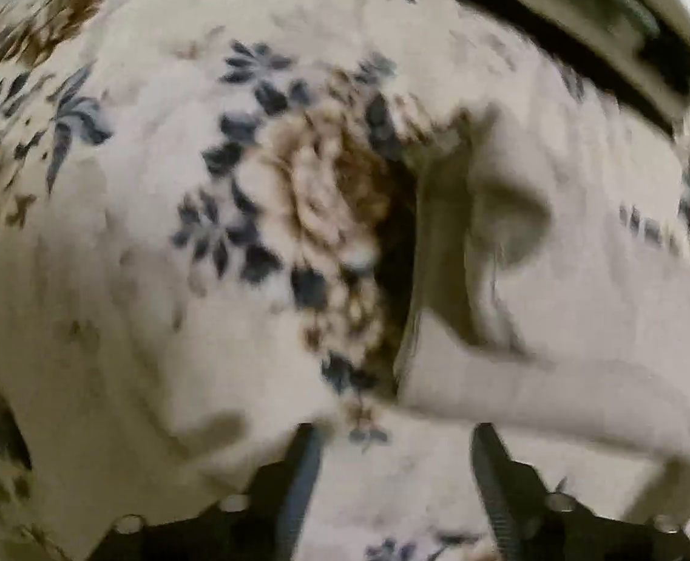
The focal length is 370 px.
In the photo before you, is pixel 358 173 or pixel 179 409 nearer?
pixel 179 409

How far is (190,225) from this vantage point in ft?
0.604

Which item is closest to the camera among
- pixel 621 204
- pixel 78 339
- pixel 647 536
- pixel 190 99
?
pixel 647 536

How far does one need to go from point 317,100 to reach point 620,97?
1.093ft

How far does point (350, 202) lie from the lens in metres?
0.204

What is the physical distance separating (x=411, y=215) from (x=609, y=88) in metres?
0.311

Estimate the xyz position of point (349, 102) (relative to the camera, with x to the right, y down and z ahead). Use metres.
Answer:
(0.000, -0.115, 0.221)

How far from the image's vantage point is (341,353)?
0.608 ft

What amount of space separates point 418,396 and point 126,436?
15.7cm

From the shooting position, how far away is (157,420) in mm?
165

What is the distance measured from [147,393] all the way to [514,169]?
0.207 m

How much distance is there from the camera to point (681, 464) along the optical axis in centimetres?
18.0

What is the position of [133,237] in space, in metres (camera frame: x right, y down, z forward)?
(-0.114, -0.026, 0.178)

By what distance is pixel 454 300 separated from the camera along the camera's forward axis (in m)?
0.180

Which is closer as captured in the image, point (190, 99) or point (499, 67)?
point (190, 99)

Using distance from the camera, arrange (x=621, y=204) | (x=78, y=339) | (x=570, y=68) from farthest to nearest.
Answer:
(x=570, y=68) > (x=621, y=204) > (x=78, y=339)

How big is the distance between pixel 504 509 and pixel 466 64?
0.984ft

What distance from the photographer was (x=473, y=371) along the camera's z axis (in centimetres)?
17.5

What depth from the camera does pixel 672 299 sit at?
211mm

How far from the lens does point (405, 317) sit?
0.194m

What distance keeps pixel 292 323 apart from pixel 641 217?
11.60 inches

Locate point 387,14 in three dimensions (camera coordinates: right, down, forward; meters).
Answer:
(0.026, -0.225, 0.253)

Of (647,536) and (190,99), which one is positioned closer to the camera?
(647,536)
